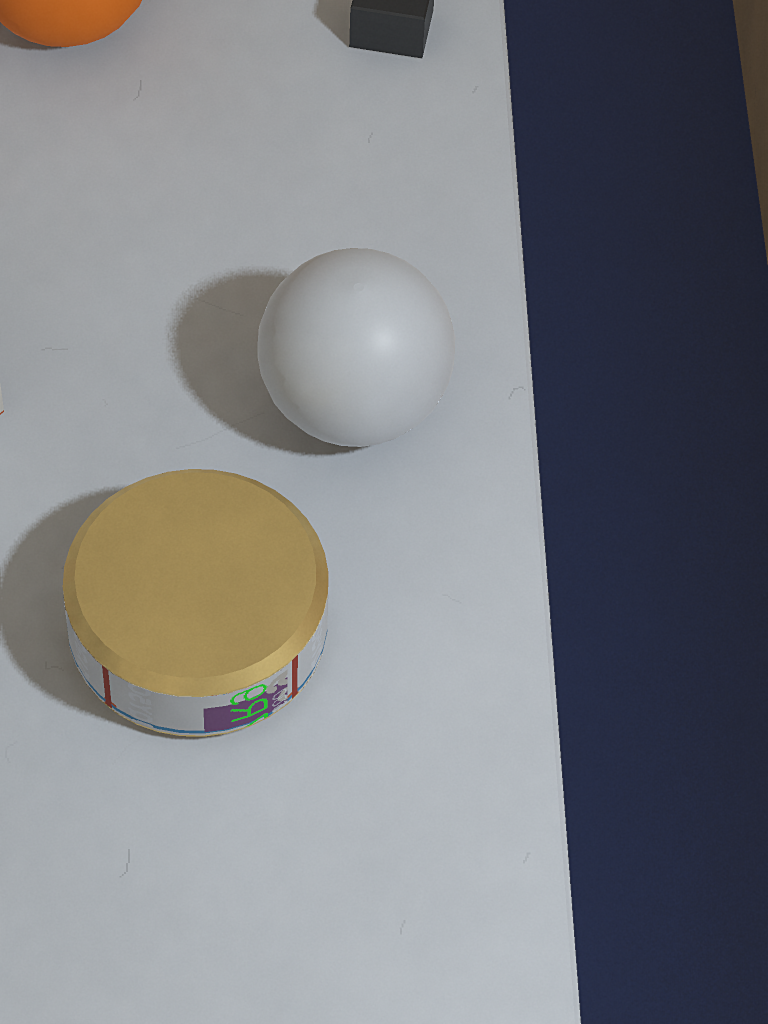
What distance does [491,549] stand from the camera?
3.194 ft

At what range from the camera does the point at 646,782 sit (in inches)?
72.99

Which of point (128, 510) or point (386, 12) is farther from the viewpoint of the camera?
point (386, 12)

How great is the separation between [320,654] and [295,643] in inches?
1.14

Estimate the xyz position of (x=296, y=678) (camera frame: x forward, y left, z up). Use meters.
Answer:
(0.926, 0.028, -0.053)

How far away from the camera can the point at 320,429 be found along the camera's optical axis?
962 mm

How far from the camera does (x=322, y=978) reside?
88.7 centimetres

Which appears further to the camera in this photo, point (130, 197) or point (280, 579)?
point (130, 197)

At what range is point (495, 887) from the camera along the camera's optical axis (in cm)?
90.6

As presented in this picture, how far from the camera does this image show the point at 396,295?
94.9 cm

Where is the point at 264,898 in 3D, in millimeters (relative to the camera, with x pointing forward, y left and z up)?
(901, 37, -120)

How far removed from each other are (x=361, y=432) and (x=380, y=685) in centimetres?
8.5

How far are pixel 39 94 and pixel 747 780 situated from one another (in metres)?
0.921

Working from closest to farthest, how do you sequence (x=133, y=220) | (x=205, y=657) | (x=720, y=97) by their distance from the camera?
(x=205, y=657) < (x=133, y=220) < (x=720, y=97)

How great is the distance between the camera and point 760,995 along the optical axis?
1777mm

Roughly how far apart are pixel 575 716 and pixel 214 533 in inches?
38.24

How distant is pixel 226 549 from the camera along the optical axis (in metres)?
0.929
